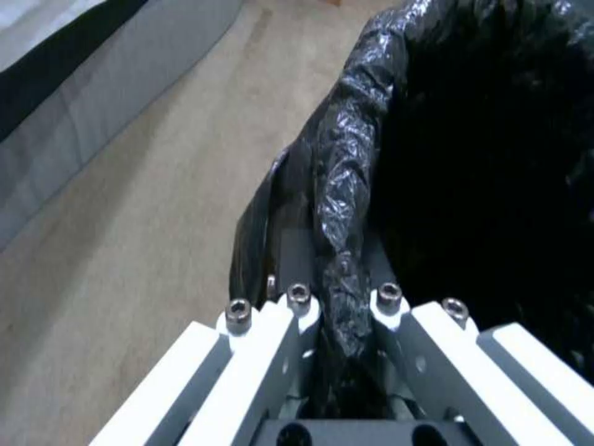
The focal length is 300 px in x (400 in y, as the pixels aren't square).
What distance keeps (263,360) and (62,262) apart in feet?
2.053

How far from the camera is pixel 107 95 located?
661mm

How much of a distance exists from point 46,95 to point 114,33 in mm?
208

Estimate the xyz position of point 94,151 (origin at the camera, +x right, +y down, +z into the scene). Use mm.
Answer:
(-456, -119, 669)

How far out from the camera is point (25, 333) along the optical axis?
47.0 cm

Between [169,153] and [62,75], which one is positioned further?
[169,153]

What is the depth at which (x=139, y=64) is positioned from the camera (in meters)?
0.725

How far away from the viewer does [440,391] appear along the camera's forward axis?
0.249 feet

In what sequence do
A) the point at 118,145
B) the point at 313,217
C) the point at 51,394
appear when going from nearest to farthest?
the point at 313,217 → the point at 51,394 → the point at 118,145

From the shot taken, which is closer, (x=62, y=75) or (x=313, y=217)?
(x=313, y=217)

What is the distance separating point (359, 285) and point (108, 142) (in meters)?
0.779

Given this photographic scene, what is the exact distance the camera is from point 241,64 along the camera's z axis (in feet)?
3.236

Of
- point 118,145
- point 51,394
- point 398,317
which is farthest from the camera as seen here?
point 118,145

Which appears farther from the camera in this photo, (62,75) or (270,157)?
(270,157)

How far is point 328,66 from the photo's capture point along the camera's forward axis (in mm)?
1069

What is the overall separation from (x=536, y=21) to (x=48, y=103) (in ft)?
2.268

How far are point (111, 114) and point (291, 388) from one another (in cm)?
76.6

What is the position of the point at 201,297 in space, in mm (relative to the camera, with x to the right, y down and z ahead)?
(-176, 102, 550)

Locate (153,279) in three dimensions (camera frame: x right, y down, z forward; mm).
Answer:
(-267, 78, 554)

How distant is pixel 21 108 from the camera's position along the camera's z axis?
446 mm

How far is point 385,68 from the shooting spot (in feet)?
0.433

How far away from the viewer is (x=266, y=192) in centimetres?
15.1

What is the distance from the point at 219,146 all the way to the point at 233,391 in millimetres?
744
